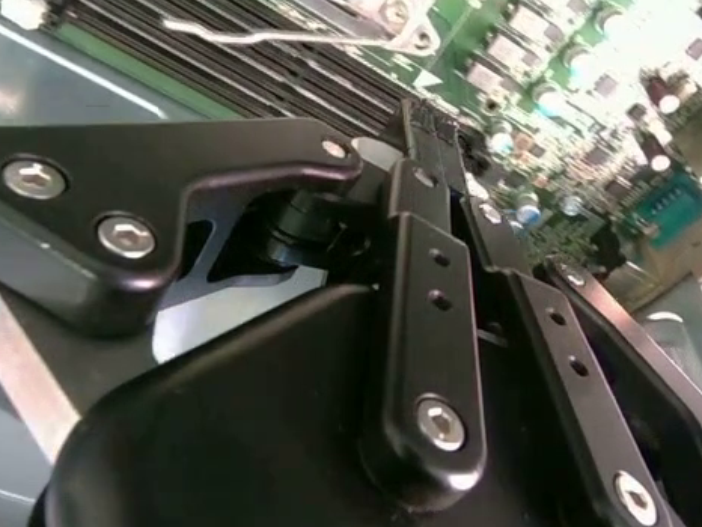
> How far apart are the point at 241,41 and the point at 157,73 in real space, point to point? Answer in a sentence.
As the crow flies, the point at 241,41 to the point at 157,73 is 1.3 inches.
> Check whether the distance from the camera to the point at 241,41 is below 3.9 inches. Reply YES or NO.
NO
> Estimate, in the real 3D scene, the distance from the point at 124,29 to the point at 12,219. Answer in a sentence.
The actual distance between the point at 124,29 and the point at 12,219 is close to 5.7 inches.
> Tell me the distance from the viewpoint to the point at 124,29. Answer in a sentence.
Seen from the camera, the point at 124,29 lies at a depth of 7.5 inches.
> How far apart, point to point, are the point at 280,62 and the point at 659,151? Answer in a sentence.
The distance separating the point at 280,62 and the point at 659,151 is roughly 5.1 inches.
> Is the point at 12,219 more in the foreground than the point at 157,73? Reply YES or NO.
YES
